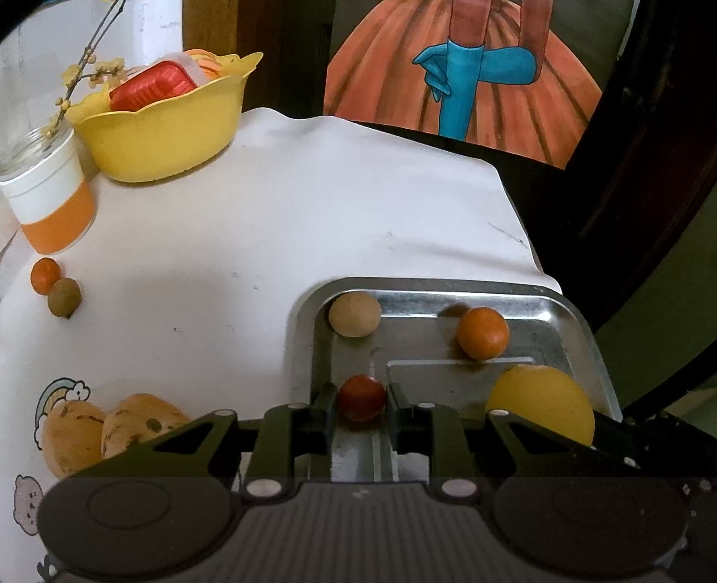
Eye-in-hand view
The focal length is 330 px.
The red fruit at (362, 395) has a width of 2 centimeters.
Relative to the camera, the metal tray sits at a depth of 20 centimeters.
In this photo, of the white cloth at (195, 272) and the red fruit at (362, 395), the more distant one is the white cloth.
